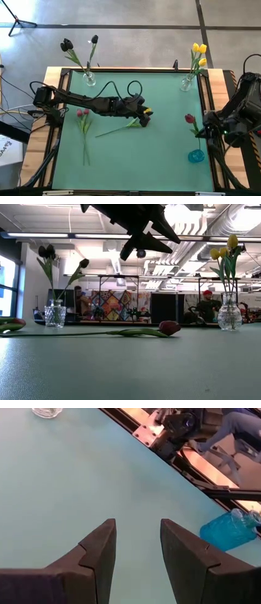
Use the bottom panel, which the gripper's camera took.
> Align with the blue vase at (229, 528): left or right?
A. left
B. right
B
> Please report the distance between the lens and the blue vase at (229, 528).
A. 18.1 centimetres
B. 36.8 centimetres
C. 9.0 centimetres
B
